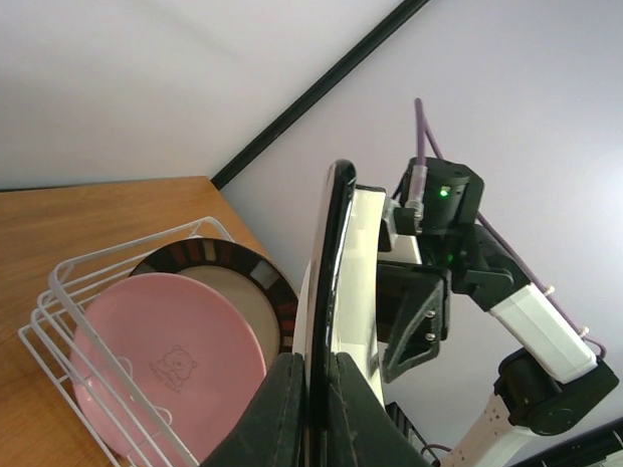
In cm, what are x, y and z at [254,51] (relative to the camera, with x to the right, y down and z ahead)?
(-9.0, -28.7, 61.7)

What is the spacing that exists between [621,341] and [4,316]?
108.2 centimetres

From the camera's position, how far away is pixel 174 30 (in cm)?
45.9

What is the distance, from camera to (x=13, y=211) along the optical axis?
476 mm

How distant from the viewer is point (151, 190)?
0.743m

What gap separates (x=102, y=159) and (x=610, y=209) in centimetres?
95.7

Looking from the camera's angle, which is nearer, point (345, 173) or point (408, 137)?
point (345, 173)

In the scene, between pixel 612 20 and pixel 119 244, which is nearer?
pixel 119 244

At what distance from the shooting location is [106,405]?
37.9cm

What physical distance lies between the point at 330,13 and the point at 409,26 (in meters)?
0.269

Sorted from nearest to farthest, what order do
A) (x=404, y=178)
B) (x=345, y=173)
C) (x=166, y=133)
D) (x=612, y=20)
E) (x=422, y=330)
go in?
1. (x=345, y=173)
2. (x=422, y=330)
3. (x=404, y=178)
4. (x=166, y=133)
5. (x=612, y=20)

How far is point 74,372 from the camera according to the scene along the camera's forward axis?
37.6 centimetres

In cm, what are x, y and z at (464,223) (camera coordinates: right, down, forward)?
(14.7, -1.0, 37.9)

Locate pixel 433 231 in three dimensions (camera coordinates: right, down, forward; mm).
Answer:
(113, -2, 366)

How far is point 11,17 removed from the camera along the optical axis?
12.67 inches

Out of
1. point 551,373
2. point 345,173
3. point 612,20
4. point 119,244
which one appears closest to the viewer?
point 345,173

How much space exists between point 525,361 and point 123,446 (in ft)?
1.587

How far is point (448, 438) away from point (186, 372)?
2.742ft

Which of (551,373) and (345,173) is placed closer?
(345,173)

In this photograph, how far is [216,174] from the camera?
100.6 cm

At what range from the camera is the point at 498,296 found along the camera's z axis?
1.284 feet

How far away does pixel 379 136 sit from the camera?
3.003 ft

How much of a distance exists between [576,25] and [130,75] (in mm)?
829
